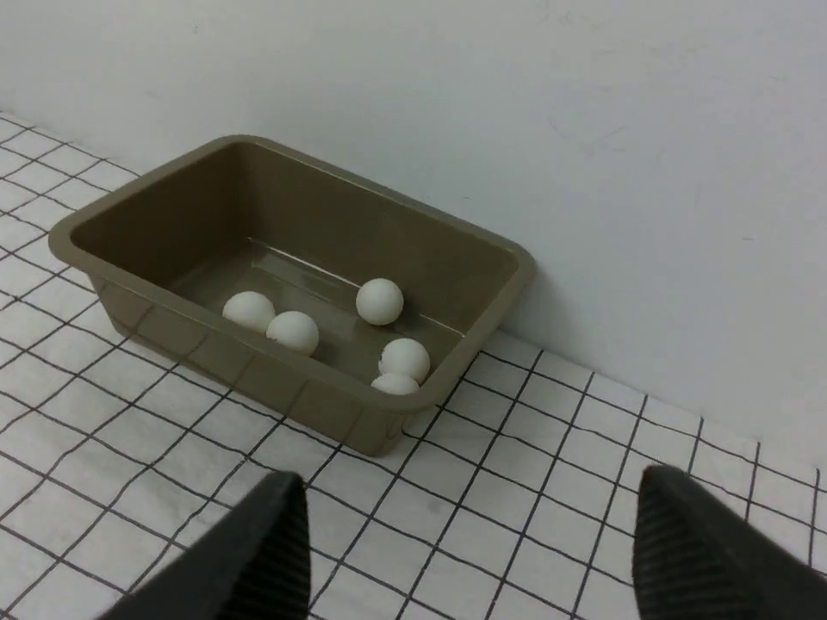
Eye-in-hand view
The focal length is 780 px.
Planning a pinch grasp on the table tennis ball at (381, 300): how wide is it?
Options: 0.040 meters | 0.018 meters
0.040 meters
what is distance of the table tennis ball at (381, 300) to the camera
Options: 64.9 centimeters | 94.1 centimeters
64.9 centimeters
